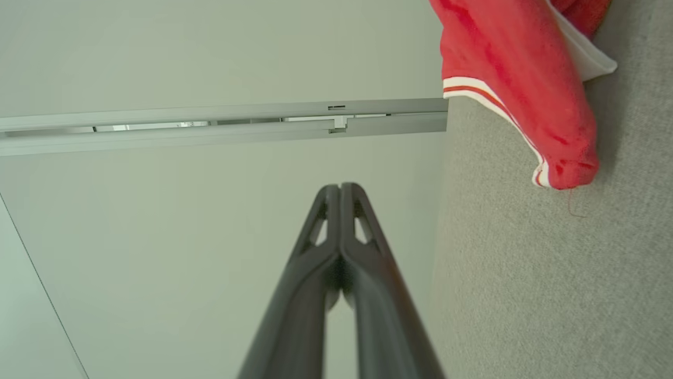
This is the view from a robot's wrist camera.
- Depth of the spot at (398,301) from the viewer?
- Around 6.8 cm.
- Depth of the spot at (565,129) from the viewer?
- Around 15.9 cm.
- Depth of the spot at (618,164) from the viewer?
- Around 15.6 cm.
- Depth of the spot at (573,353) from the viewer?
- Around 19.7 cm.
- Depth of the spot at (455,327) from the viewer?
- Around 36.5 cm.
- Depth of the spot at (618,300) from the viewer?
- Around 16.5 cm.
